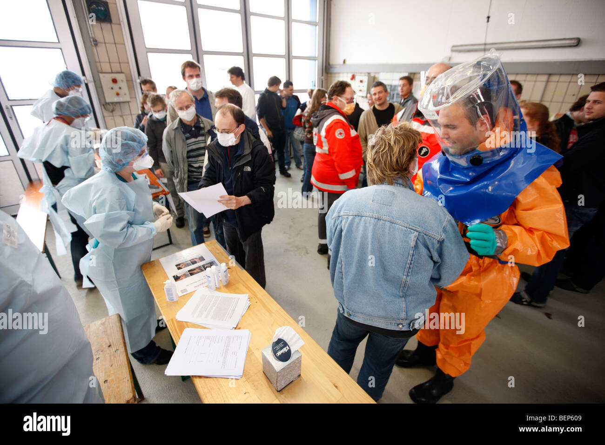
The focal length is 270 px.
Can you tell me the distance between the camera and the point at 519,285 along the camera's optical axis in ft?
9.50

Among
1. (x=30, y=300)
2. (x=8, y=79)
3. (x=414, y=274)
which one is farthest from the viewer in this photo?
(x=8, y=79)

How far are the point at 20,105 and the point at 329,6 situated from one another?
6.50m

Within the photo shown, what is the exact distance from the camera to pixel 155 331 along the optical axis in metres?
2.18

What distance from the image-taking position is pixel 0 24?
3.76m

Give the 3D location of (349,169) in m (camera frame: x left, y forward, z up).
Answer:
(-0.46, 2.62, 0.52)

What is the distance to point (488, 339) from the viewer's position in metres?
2.25

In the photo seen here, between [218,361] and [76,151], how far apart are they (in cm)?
246

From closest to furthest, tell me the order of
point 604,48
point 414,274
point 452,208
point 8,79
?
point 414,274 → point 452,208 → point 604,48 → point 8,79

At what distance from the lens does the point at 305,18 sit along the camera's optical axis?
6.59 m

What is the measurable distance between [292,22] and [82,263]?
696 cm

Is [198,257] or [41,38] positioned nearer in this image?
[198,257]

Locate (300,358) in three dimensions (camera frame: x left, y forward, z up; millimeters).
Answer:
(8, 1032, -518)

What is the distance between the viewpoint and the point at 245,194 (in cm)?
203

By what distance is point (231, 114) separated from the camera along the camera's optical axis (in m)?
1.86

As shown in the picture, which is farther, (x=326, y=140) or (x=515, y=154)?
(x=326, y=140)

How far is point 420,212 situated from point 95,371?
5.85 feet

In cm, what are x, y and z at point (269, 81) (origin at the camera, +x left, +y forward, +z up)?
(60, 491, 255)

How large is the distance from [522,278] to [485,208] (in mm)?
2503

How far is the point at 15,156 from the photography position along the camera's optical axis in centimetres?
410

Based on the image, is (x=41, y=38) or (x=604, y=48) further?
(x=41, y=38)

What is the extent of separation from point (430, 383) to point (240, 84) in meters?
4.12

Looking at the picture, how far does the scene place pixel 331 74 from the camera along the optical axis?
23.4 ft
